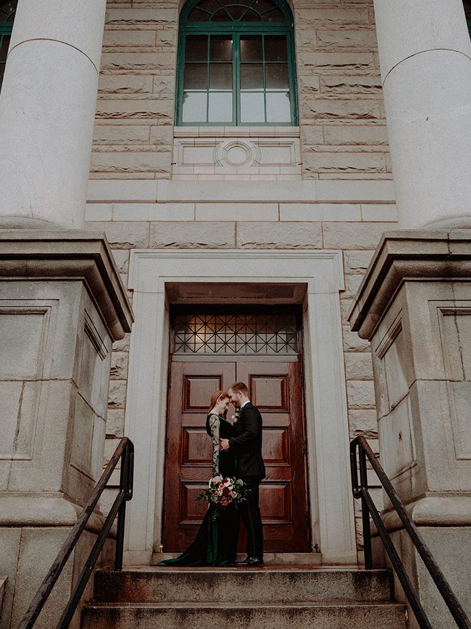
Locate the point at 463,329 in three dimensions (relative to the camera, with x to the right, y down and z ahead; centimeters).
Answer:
(145, 10, 425)

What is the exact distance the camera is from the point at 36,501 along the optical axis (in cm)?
380

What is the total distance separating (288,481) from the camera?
8000mm

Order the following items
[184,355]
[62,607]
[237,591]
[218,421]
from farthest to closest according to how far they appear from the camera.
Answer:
[184,355]
[218,421]
[237,591]
[62,607]

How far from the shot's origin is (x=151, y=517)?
7.19m

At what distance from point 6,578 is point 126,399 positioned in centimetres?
405

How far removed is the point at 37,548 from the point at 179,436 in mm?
4528

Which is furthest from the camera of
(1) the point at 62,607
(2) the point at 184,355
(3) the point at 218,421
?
(2) the point at 184,355

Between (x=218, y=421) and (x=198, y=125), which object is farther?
(x=198, y=125)

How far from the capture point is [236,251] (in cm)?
837

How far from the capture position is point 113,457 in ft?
15.3

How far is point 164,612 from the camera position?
12.8 feet

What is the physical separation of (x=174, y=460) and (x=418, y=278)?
464 centimetres

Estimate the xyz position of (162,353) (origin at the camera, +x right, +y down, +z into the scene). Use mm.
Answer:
(-884, 473, 8164)

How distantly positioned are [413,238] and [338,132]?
5.19m

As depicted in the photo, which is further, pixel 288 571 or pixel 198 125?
pixel 198 125

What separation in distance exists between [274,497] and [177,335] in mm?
2383

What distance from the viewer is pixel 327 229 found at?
8531 millimetres

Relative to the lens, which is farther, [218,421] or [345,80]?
[345,80]

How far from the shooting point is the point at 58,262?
14.2 feet

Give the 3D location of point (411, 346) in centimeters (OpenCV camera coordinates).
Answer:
(111, 20, 421)

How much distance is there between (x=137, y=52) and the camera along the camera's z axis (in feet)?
31.5

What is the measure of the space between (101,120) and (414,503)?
7.08 metres
